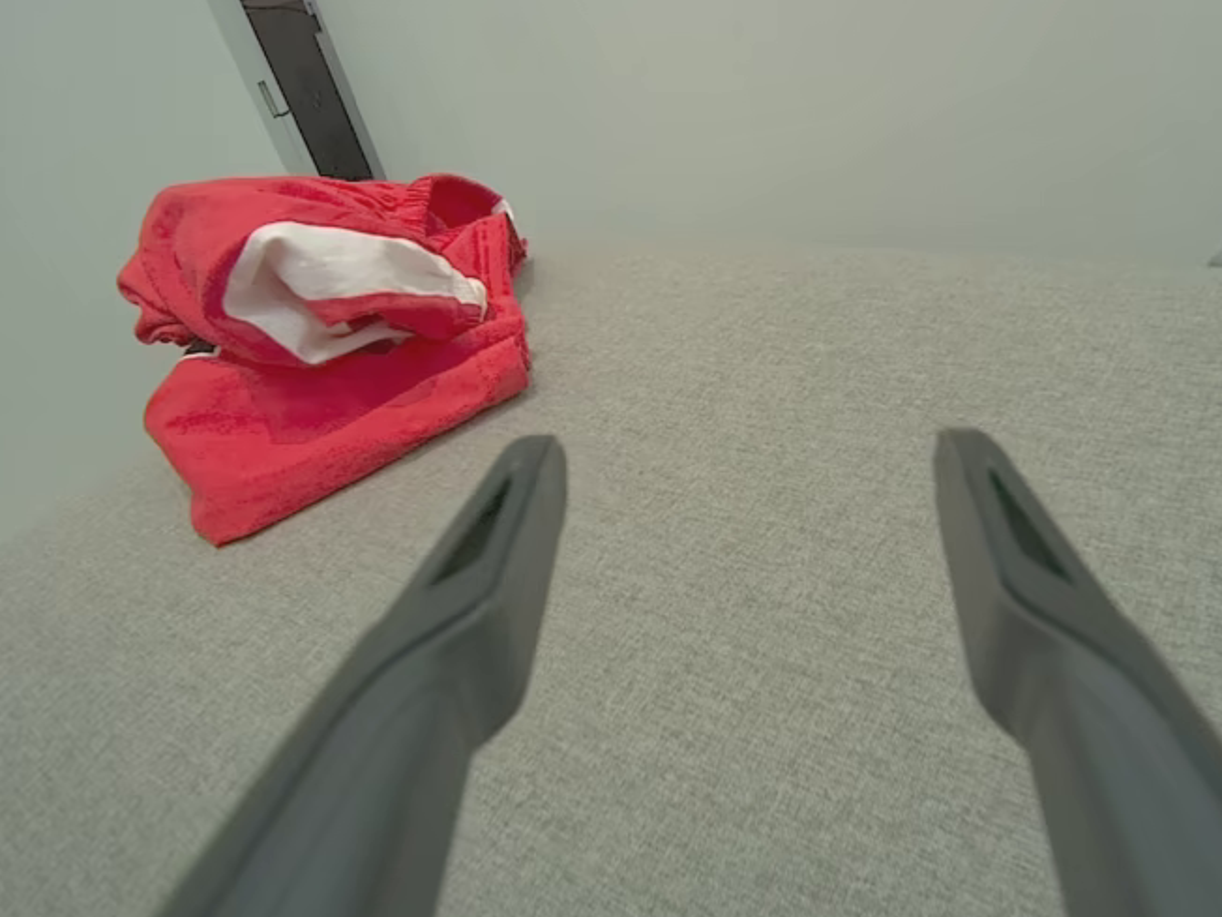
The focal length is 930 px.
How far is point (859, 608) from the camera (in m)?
0.259
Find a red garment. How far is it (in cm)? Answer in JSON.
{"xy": [336, 280], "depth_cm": 36.8}
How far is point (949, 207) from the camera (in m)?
0.760
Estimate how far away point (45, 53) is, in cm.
73.3
